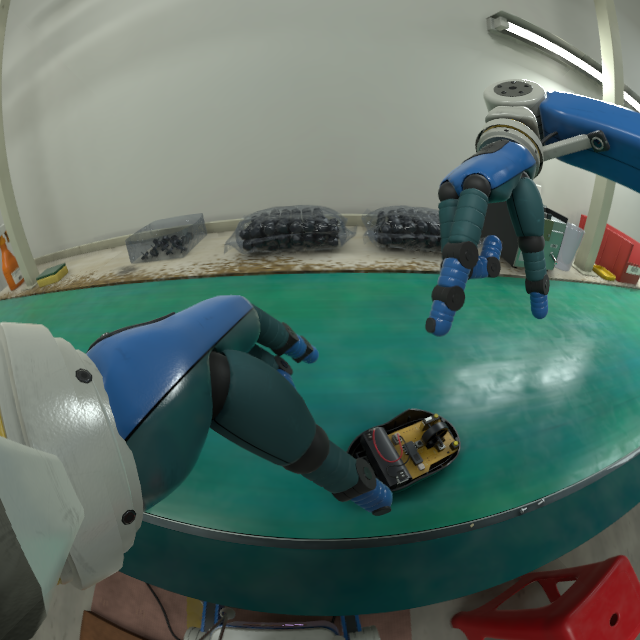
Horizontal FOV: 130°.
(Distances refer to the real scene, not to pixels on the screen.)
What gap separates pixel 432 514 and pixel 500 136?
301mm

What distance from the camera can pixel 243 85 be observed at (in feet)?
1.64

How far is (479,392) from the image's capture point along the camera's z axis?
258 millimetres

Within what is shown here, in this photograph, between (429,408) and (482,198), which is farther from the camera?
(429,408)

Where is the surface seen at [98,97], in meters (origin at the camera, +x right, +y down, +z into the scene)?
(-0.645, -0.648, 0.449)

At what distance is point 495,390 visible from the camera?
0.26 m

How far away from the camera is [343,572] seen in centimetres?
13.4

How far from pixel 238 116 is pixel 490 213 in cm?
65.3

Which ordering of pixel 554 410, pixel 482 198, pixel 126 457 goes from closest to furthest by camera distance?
pixel 126 457, pixel 482 198, pixel 554 410

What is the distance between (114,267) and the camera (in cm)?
56.1

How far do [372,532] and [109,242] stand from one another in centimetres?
96.3

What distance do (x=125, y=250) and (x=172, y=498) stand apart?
0.74 m

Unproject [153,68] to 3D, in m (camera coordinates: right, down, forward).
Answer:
(-0.439, -0.663, 0.435)

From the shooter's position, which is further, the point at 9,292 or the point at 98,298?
the point at 9,292

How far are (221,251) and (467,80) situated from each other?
75.8 cm

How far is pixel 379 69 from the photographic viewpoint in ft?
1.56

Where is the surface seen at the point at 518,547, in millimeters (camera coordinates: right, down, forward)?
(150, 172, 124)

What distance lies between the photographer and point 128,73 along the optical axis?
16.81 inches

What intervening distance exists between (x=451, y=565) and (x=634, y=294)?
2.920ft

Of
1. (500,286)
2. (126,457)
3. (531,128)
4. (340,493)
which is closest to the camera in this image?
(126,457)

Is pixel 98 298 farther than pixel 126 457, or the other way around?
pixel 98 298

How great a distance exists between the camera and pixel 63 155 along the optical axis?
0.53 meters

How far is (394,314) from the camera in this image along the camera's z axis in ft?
1.24
